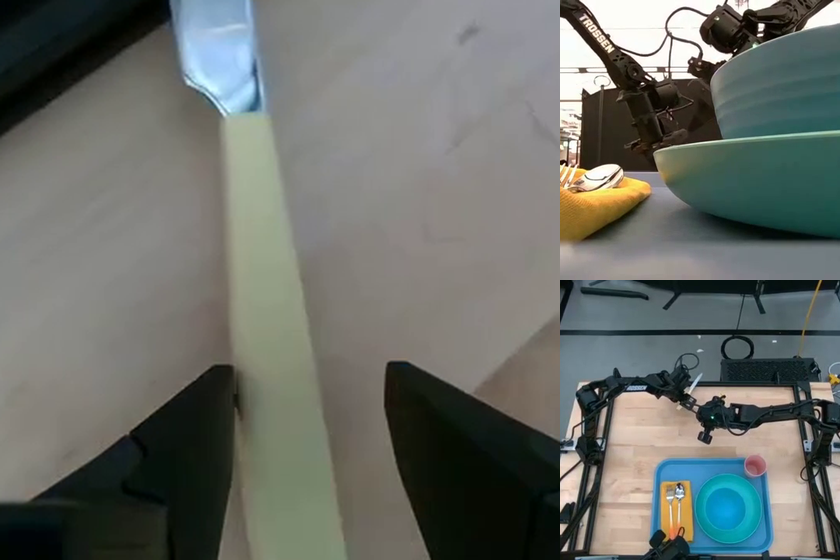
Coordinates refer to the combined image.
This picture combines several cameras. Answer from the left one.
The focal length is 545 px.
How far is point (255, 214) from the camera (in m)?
0.114
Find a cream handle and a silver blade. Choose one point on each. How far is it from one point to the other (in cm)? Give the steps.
Cream handle: pixel (275, 315), depth ~ 11.3 cm
Silver blade: pixel (219, 48), depth ~ 11.5 cm
Offset across the image ~ 5.8 cm
Depth offset = 11.5 - 11.3 = 0.2 cm
Total distance = sqrt(offset across the image**2 + depth offset**2) = sqrt(5.8**2 + 0.2**2) = 5.8 cm
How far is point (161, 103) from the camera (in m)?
0.120
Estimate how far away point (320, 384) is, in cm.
12.1
